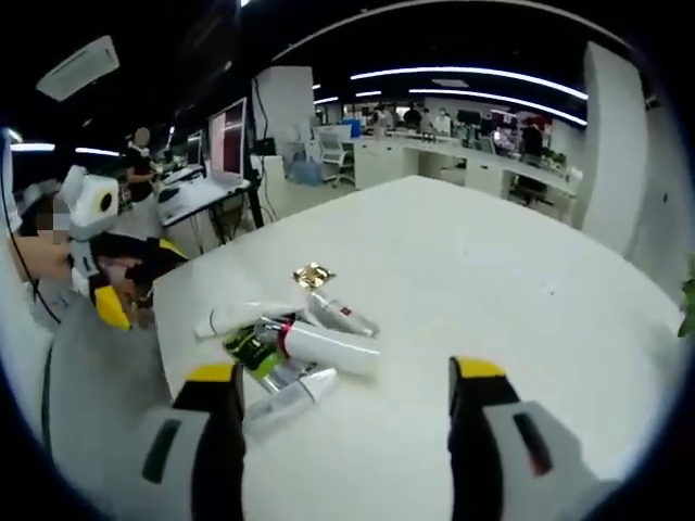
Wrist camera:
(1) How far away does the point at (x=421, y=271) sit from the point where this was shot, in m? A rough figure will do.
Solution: around 0.41 m
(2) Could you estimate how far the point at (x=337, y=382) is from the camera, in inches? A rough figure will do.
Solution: around 10 in
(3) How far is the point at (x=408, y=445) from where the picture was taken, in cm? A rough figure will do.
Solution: around 17 cm
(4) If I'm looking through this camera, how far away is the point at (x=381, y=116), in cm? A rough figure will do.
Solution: around 412 cm
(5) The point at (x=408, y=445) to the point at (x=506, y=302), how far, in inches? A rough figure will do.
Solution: around 11 in
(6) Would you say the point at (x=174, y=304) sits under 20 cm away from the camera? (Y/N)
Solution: N
